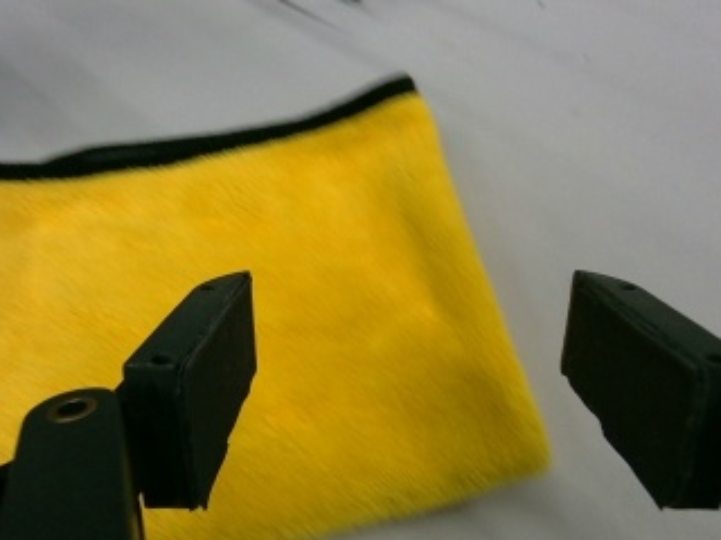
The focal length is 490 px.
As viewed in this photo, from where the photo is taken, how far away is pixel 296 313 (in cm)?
16.1

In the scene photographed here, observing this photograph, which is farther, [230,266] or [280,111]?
[280,111]

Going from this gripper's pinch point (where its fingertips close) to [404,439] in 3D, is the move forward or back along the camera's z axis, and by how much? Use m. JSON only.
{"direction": "forward", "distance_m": 0.028}

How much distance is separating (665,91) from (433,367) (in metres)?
0.19

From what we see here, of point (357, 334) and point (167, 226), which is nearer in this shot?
point (357, 334)

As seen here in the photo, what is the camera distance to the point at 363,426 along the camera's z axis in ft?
0.47

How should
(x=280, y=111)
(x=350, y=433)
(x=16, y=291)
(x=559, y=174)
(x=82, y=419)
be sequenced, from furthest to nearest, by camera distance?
(x=280, y=111) → (x=559, y=174) → (x=16, y=291) → (x=350, y=433) → (x=82, y=419)

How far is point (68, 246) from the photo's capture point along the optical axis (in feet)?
0.59

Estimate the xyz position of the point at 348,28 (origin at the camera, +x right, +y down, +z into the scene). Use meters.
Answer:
(-0.007, -0.133, 0.267)

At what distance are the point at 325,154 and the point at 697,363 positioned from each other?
0.507 feet

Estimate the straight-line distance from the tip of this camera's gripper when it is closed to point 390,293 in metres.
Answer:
0.05

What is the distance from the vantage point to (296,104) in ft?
0.77

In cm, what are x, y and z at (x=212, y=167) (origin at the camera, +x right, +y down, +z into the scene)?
(-5.8, -4.0, 19.2)

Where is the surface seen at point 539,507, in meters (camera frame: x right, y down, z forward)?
(0.051, 0.068, 0.139)

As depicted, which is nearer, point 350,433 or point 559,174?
point 350,433

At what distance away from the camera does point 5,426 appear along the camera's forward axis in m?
0.14

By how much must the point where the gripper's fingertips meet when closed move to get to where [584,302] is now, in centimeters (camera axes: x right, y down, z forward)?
(3.2, 0.0, -2.0)

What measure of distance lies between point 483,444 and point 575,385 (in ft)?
0.17

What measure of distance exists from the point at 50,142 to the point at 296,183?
13.1 cm

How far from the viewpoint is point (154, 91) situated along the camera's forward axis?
0.25 m

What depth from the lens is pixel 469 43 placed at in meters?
0.25

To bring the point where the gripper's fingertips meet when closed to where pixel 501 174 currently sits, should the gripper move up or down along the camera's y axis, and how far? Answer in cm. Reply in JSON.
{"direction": "up", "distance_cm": 4.7}

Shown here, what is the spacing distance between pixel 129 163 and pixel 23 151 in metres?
0.07

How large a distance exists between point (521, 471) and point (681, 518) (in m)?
0.04

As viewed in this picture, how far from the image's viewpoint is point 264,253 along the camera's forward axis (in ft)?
0.57

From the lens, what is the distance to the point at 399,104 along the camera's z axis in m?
0.20

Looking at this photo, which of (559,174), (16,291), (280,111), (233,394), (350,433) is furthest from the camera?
(280,111)
